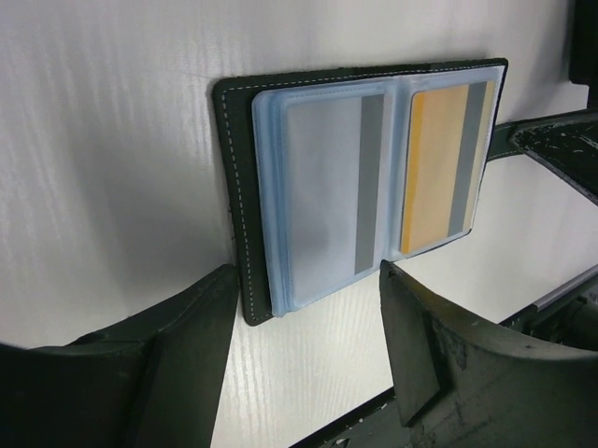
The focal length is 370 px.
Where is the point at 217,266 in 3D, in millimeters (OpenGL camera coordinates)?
(-35, -17, -146)

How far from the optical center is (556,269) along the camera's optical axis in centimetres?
38.1

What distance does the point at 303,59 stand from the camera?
135 millimetres

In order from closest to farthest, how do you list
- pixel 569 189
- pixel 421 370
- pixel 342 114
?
pixel 421 370
pixel 342 114
pixel 569 189

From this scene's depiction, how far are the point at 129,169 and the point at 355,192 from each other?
9.1 centimetres

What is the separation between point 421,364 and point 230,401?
12.3 centimetres

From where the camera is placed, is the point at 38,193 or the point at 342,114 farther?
the point at 342,114

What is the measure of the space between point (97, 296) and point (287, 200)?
0.246 ft

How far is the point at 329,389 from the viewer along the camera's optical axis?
0.731 ft

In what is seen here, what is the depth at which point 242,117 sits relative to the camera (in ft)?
0.400

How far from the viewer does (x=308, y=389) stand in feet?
0.692

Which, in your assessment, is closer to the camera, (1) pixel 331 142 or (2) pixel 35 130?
(2) pixel 35 130

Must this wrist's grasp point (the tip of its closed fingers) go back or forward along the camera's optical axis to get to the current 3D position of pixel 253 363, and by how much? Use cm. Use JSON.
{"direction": "forward", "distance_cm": 2.9}

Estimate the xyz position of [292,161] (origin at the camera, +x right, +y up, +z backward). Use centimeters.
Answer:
(-0.4, 2.4, -13.7)

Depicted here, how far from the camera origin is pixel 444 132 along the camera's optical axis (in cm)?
17.9

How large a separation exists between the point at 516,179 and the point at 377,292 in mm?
140

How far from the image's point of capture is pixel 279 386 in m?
0.195

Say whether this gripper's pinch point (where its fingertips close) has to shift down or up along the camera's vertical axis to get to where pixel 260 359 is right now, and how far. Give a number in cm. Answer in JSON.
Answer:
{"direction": "down", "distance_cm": 4.8}

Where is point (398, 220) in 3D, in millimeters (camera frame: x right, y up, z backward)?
(48, 2, -186)

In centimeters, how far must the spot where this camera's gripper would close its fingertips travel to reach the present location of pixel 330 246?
2.1

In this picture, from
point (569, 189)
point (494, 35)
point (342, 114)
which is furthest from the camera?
point (569, 189)

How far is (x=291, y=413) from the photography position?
210 mm

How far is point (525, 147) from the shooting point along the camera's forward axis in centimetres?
22.1

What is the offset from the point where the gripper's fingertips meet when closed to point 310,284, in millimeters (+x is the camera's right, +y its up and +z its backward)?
(2, -8, -17)

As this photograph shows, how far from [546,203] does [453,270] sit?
0.399 ft

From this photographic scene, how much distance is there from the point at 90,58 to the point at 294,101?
0.063 m

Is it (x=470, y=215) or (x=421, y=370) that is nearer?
(x=421, y=370)
